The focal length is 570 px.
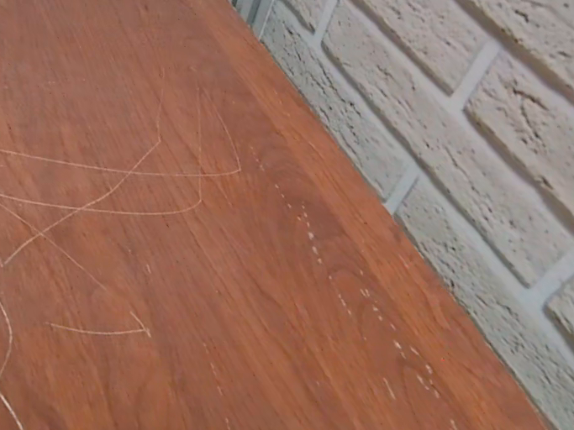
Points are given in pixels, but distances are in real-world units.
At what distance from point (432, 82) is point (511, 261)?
0.416 feet

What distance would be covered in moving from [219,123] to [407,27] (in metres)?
0.153

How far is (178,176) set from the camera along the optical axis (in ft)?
1.061

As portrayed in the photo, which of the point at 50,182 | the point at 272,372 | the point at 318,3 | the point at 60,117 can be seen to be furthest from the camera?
the point at 318,3

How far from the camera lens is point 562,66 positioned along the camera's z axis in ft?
1.111

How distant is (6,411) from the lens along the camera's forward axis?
0.190 meters

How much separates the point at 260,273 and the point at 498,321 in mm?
176

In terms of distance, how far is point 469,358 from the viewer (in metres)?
0.317

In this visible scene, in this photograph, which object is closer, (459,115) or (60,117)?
(60,117)

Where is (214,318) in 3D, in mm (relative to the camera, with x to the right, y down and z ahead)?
(-36, 46, 261)

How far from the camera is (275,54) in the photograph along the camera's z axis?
1.816ft

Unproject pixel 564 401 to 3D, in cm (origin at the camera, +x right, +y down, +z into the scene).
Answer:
(16.2, 10.5, 34.6)

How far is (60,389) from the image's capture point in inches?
8.07

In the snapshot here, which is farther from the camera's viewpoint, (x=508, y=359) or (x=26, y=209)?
(x=508, y=359)

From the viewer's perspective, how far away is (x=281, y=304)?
28.7 cm

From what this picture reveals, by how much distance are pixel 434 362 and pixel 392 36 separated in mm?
237

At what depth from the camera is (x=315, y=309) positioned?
29.5cm

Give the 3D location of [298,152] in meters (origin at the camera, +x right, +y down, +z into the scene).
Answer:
(0.005, -0.038, 0.393)

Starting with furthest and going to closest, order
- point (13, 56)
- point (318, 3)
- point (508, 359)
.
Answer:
point (318, 3) → point (508, 359) → point (13, 56)

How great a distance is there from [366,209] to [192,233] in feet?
0.427

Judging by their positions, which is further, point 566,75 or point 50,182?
point 566,75

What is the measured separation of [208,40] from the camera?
454 millimetres

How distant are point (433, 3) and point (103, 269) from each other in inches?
11.19
